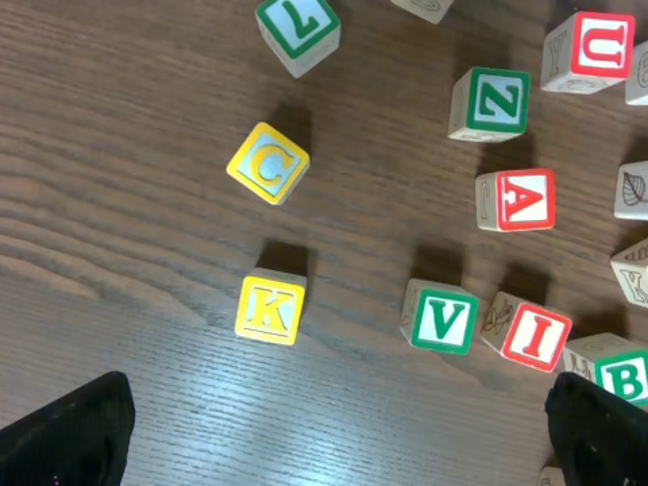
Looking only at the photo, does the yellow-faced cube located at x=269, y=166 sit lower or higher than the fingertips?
Higher
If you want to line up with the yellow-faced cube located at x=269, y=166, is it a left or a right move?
Left
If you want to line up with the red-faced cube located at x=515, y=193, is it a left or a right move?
Right
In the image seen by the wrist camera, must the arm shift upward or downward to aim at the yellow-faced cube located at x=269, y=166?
Up
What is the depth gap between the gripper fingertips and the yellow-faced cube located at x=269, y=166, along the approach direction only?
13.3 centimetres
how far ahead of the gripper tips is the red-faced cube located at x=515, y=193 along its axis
13.2 centimetres
